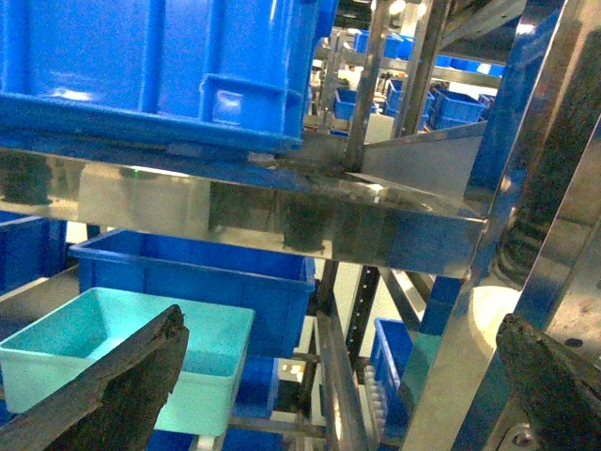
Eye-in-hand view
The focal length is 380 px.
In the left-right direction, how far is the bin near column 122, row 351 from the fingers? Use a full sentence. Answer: Taken left-right from the claw, the bin near column 122, row 351 is located 1.9 inches left.
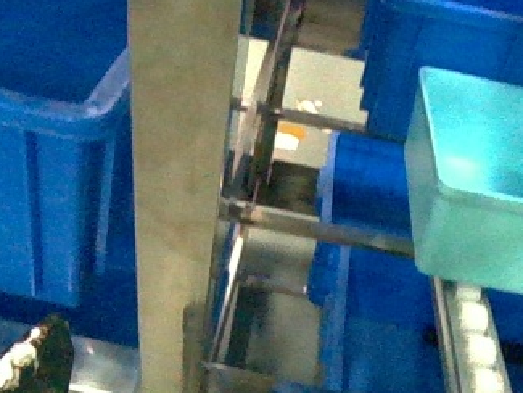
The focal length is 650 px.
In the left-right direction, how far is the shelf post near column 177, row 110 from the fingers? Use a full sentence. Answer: Taken left-right from the claw, the shelf post near column 177, row 110 is located 1.9 inches left.
